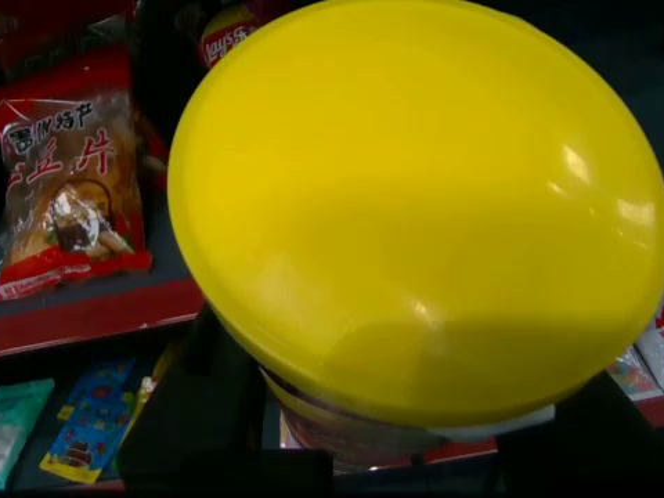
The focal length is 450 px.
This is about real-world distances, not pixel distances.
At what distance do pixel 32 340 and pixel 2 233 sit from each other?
121 mm

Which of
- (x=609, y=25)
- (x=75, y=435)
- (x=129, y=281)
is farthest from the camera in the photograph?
(x=75, y=435)

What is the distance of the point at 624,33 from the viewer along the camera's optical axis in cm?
53.4

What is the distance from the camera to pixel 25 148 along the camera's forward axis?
18.48 inches

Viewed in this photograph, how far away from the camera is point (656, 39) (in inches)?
20.26

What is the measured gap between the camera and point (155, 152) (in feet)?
1.758

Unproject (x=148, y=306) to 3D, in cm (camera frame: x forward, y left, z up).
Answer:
(40.0, 16.2, -5.1)

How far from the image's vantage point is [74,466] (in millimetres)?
724

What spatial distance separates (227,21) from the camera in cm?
47.9

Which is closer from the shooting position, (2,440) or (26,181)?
(26,181)

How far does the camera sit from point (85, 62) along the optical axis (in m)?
0.491

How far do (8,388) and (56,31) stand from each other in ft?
2.238

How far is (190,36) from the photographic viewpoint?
503 millimetres

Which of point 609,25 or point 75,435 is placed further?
point 75,435

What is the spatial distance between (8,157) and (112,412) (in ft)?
1.584

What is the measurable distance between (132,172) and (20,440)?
2.004 feet

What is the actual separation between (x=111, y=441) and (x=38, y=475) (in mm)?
135

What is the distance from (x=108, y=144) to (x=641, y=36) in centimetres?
60.6

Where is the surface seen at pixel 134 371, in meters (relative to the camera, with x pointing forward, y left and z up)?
(0.829, 0.362, -0.226)

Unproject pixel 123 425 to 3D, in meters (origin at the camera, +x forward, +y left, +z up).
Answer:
(0.748, 0.346, -0.295)

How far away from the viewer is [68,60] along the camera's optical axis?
502 millimetres

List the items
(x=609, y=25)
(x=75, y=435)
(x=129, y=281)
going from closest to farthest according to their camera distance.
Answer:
(x=129, y=281) → (x=609, y=25) → (x=75, y=435)

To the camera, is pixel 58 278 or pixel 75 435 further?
pixel 75 435
